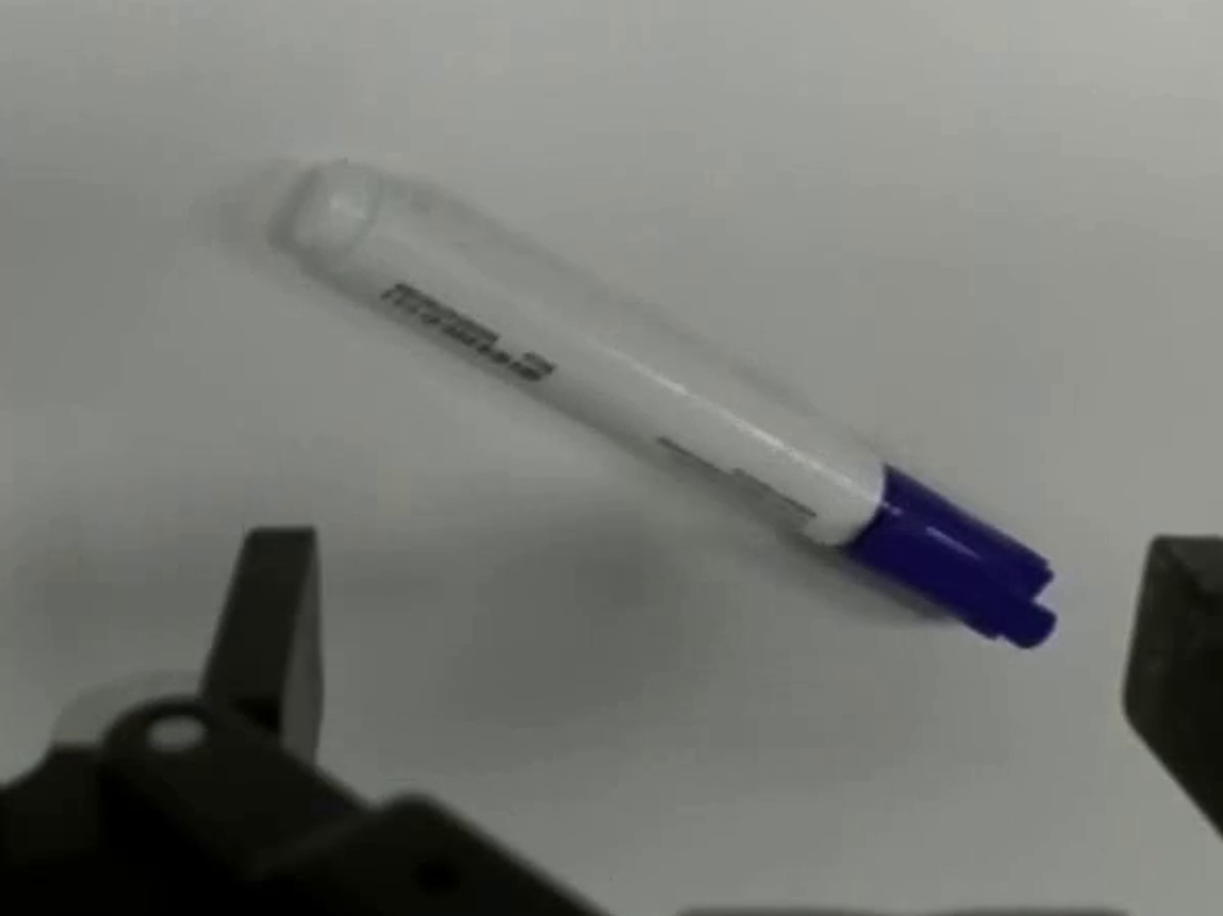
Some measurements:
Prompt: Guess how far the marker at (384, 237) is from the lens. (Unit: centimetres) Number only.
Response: 20.9

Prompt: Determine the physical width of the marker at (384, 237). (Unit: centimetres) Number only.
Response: 1.8

